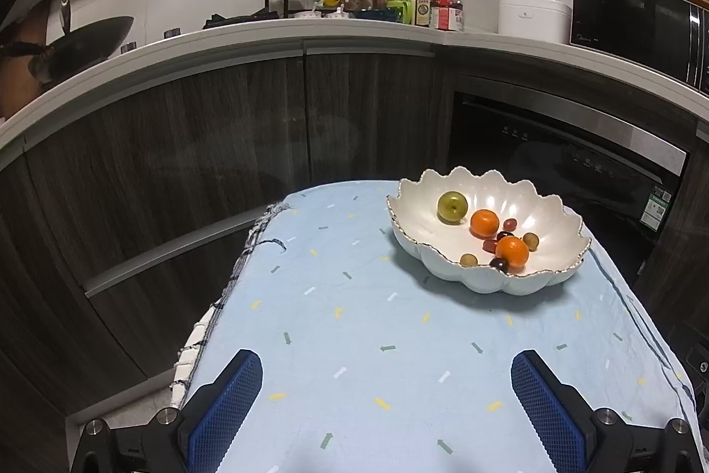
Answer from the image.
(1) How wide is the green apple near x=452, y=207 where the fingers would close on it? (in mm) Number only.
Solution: 47
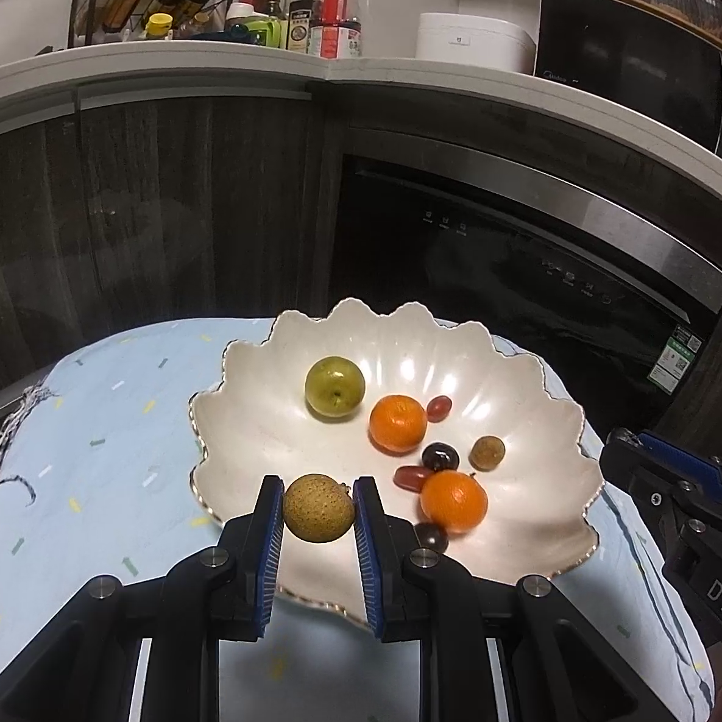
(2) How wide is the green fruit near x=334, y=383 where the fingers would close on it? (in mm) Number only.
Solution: 47
